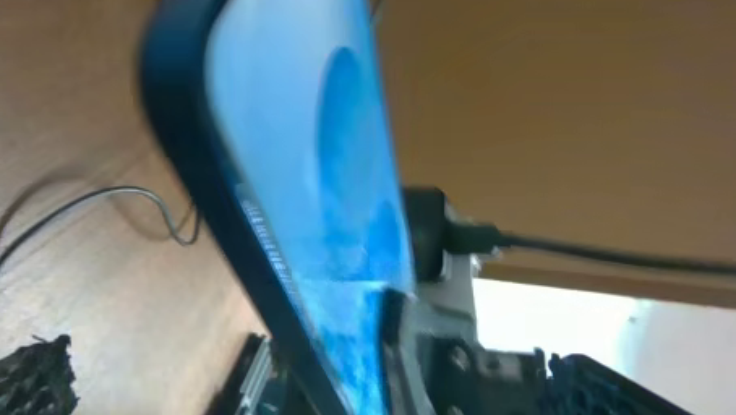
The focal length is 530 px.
Is the point at (252, 240) more remote from the camera than the point at (445, 4)?
[A] Yes
[B] No
Answer: [B]
Distance, the point at (174, 60) to the point at (46, 365)?
[A] 3 cm
[B] 6 cm
Answer: [B]
Does the point at (174, 60) lie beyond 2.2 cm of the camera?
[A] Yes
[B] No
Answer: [A]
Next: the point at (46, 365) or the point at (441, 65), which is closer to the camera?
[A] the point at (441, 65)
[B] the point at (46, 365)
Answer: [B]
